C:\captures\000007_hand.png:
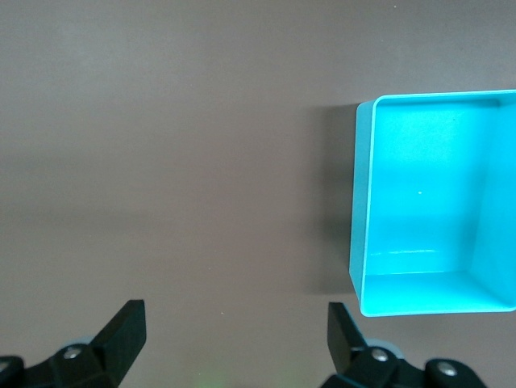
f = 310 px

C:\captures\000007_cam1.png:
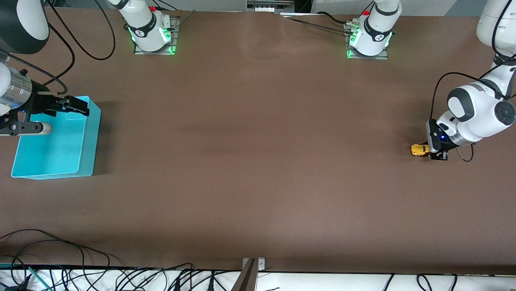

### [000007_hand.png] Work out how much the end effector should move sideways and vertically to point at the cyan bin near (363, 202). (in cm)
right: 16.6 cm, then up: 1.5 cm

